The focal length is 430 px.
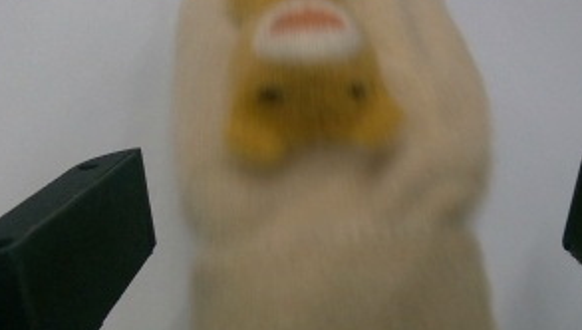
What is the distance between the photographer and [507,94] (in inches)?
6.37

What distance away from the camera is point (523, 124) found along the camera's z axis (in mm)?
157

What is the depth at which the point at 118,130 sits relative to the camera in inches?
6.38

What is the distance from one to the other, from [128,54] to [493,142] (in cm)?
14.4

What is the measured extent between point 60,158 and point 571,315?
181 millimetres

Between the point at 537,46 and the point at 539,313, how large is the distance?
4.22 inches

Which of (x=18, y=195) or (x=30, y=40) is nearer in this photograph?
(x=18, y=195)

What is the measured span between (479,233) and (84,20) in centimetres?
17.4

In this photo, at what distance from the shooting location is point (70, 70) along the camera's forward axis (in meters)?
0.173

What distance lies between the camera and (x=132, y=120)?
164mm

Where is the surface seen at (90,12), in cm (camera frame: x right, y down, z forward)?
(-8.1, -6.2, 18.5)

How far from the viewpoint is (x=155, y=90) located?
16.9 centimetres

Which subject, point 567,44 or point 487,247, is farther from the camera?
point 567,44

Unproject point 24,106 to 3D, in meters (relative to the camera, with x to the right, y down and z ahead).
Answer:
(-0.096, -0.021, 0.167)

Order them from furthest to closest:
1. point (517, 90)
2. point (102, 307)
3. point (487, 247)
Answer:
point (517, 90) → point (487, 247) → point (102, 307)

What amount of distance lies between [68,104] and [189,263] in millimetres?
77

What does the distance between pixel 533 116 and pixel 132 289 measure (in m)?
0.155

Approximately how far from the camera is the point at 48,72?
0.566ft

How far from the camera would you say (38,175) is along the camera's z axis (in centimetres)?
15.5

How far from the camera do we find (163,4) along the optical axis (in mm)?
186

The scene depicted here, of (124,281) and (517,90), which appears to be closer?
(124,281)

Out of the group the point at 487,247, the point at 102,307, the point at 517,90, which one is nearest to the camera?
the point at 102,307

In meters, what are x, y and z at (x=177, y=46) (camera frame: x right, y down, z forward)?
(-0.043, -0.046, 0.173)
